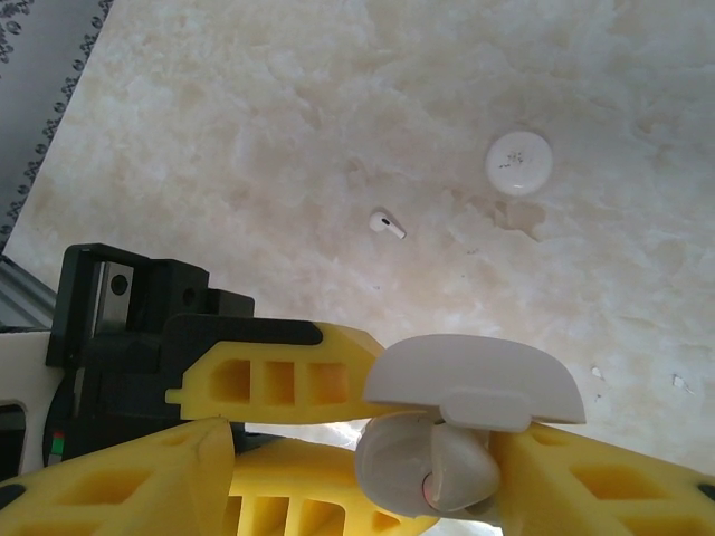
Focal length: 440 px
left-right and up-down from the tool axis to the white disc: right by 5 in, then up by 0 in
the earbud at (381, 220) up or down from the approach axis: down
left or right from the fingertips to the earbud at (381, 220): right
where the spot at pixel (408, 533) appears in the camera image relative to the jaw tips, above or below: below
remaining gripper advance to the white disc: 10 in
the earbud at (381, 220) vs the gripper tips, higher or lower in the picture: higher
